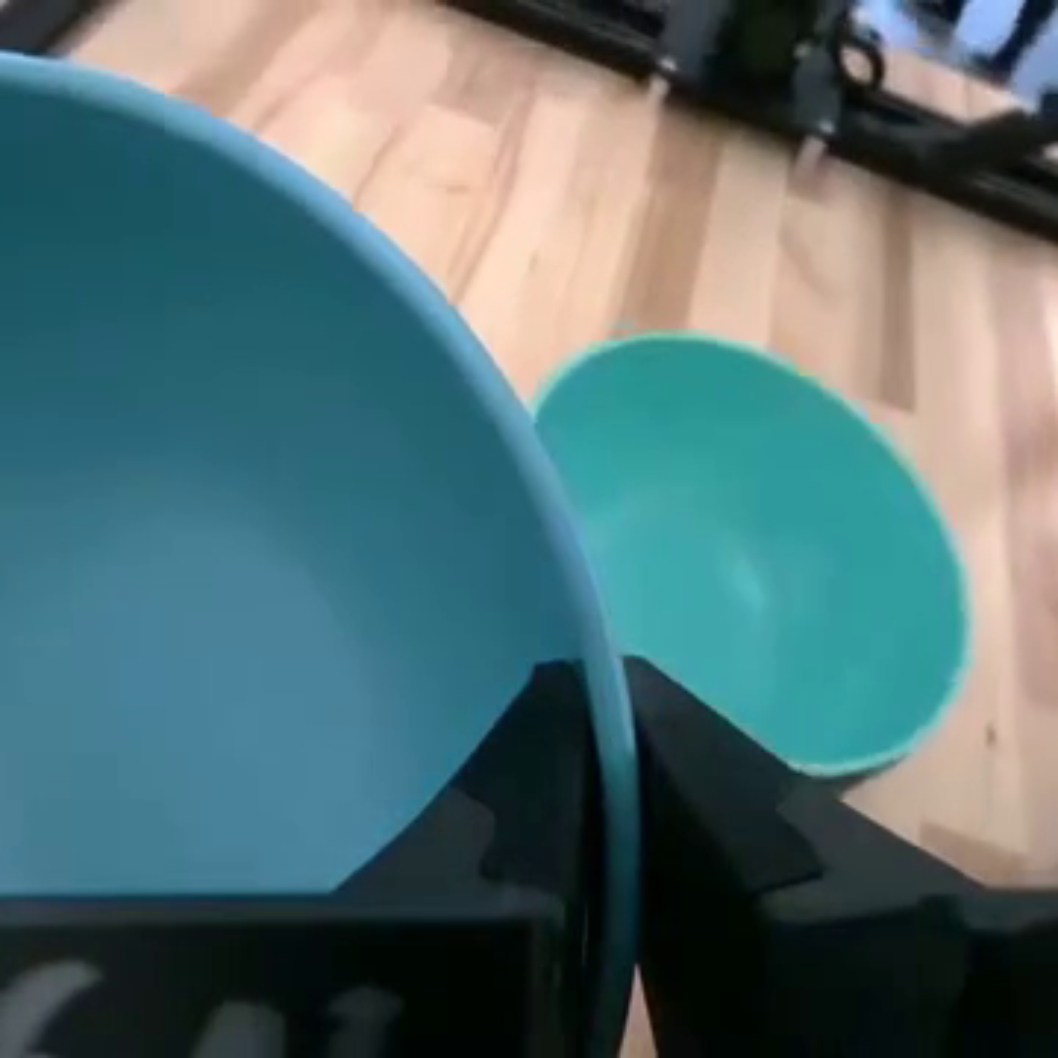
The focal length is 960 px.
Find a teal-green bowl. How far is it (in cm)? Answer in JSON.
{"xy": [771, 548], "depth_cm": 33.5}
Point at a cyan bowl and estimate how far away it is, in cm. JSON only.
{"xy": [72, 577], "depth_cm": 14.4}
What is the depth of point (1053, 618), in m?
0.454
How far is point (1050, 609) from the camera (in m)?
0.457
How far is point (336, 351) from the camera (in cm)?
12.0
